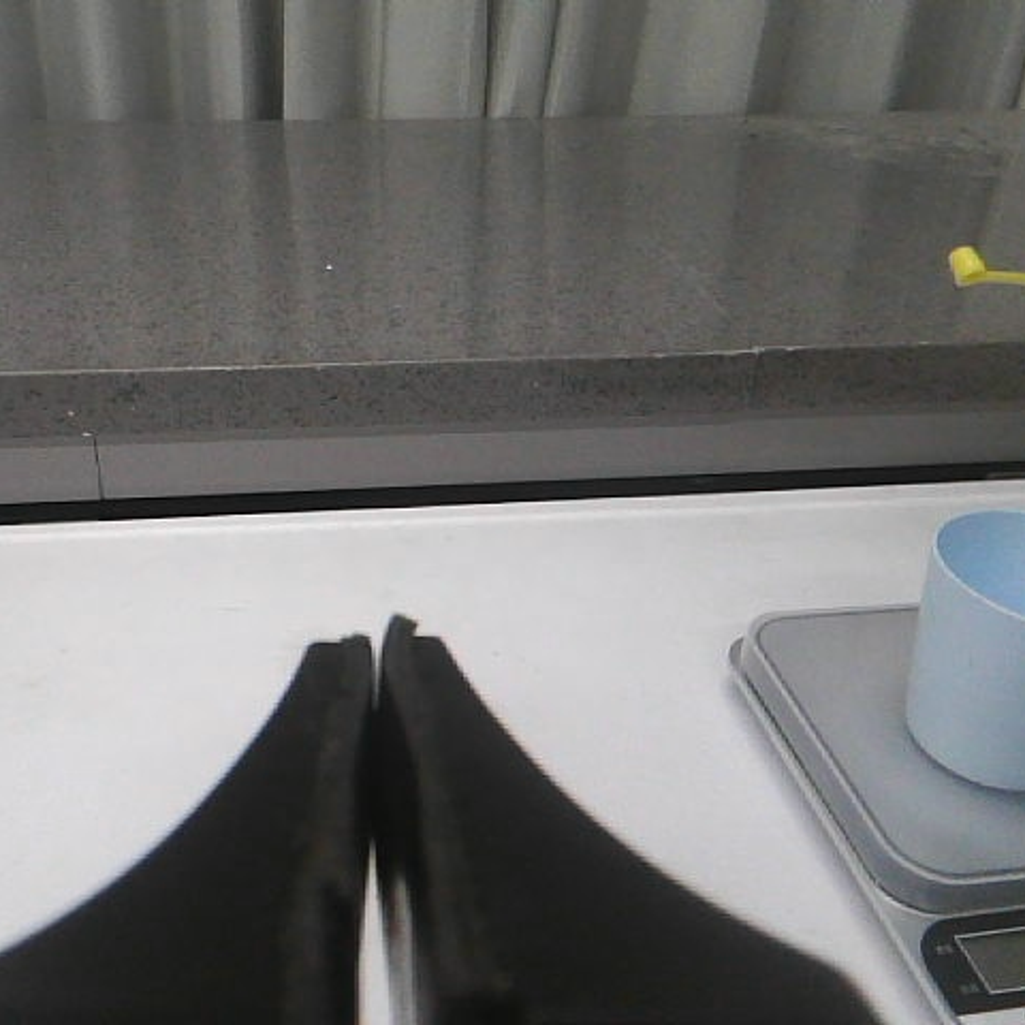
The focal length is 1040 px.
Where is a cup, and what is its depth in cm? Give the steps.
Location: (981, 682)
Endpoints: (980, 513), (980, 782)
Size in pixels = 782 − 513 = 269 px
True size ≈ 9.8 cm
Distance from the camera = focal length × true size / size in pixels = 1040 × 9.8 / 269 = 37.9 cm
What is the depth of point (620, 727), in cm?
46.5
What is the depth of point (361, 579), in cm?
55.8
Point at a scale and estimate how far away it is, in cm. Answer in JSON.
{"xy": [949, 855], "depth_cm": 36.3}
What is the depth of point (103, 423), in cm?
57.5
